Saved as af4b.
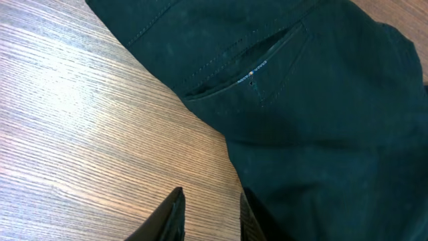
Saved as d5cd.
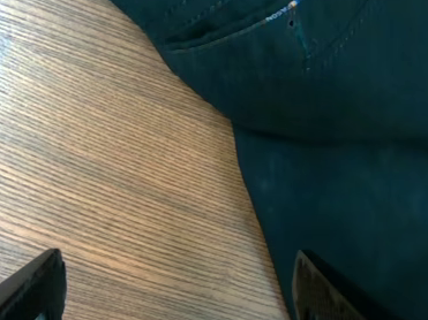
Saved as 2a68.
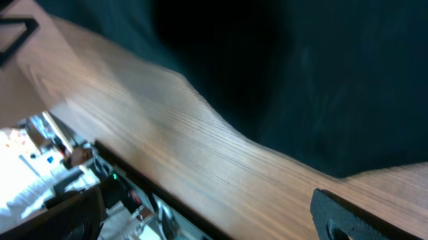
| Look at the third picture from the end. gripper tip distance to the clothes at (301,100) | 11.0 cm |
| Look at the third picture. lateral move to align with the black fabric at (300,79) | 5.1 cm right |
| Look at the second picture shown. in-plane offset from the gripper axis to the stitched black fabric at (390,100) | 9.1 cm right; 1.5 cm up |
